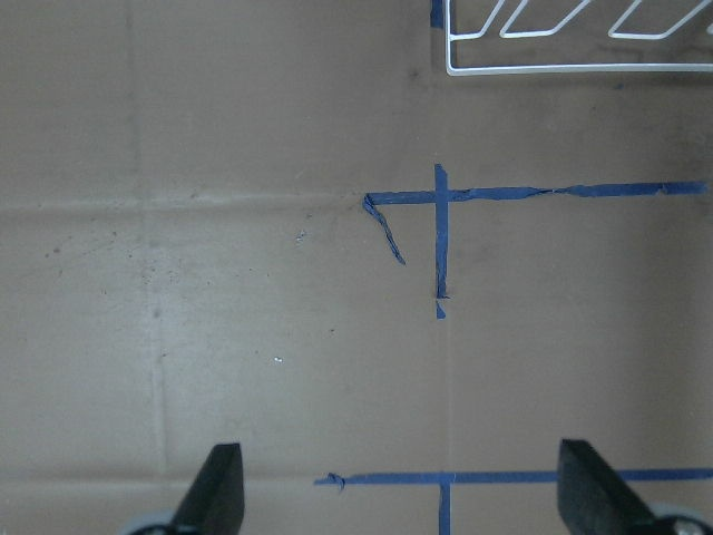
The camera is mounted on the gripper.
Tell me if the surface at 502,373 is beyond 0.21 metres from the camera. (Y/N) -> Y
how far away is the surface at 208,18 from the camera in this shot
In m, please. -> 0.424 metres
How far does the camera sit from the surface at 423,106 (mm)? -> 423 millimetres
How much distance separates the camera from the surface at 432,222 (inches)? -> 16.9 inches
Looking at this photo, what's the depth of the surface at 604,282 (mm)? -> 429 millimetres
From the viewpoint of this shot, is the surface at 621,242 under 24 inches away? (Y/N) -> Y
